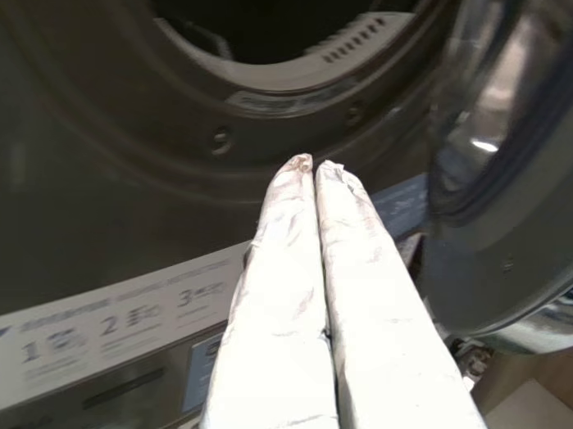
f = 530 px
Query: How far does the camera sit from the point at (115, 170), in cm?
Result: 35.3
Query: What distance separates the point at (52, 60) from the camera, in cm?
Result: 29.2
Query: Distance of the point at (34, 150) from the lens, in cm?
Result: 30.6
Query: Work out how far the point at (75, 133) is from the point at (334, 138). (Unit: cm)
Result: 26.1
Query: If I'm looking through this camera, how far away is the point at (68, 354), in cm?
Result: 40.7
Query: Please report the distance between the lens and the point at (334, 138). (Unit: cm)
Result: 51.6
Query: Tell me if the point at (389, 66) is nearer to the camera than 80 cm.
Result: Yes
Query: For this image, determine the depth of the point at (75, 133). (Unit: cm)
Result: 32.2
